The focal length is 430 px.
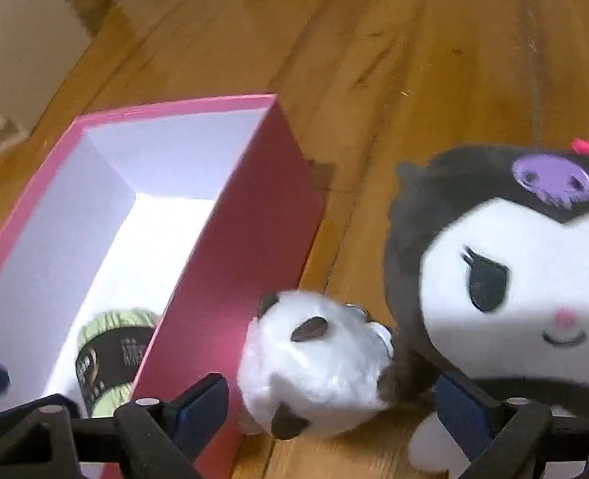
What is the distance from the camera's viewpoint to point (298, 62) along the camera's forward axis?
489 millimetres

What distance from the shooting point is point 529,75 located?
37.2cm

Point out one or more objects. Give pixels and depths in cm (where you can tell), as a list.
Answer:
- big dark-hooded plush (545,272)
- small white plush (318,364): 19.8 cm

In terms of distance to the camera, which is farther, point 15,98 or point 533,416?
point 15,98

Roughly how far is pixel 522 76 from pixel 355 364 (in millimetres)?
342

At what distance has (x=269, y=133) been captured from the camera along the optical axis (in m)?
0.255

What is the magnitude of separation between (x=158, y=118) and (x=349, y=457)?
0.864ft

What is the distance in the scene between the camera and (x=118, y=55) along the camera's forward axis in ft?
2.349

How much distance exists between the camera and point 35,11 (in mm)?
646

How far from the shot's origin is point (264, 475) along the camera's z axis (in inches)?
9.77

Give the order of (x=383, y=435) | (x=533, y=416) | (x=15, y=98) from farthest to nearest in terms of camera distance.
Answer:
(x=15, y=98) > (x=383, y=435) > (x=533, y=416)

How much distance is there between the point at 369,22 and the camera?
494 millimetres

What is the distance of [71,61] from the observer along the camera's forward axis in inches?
29.52

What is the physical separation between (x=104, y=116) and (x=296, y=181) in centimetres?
17.0

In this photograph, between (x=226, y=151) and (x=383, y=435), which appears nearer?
(x=383, y=435)

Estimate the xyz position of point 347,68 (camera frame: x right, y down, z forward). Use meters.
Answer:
(0.054, -0.185, 0.450)

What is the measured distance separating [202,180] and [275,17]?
1.159ft

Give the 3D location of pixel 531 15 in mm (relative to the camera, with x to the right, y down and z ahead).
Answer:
(276, -280, 428)
